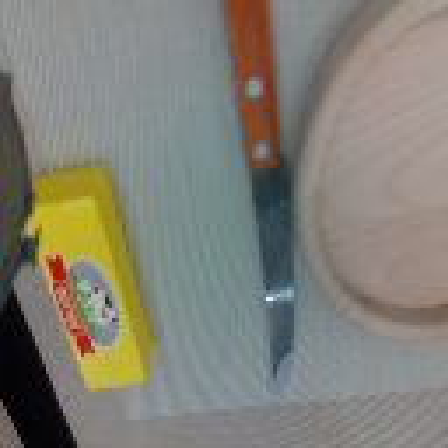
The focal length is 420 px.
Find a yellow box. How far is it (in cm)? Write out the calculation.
Pixel: (82, 257)
Endpoints: (49, 290), (130, 268)
Span in pixels = √((130 − 49)² + (290 − 268)²) = 84 px
Actual span ≈ 4.1 cm
Depth = focal length × actual span ÷ span in pixels = 420 × 4.1 ÷ 84 = 20.5 cm
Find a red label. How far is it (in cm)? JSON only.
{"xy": [57, 267], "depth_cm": 21.2}
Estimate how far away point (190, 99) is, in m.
0.191
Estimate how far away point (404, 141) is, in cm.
19.8
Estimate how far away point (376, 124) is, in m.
0.193
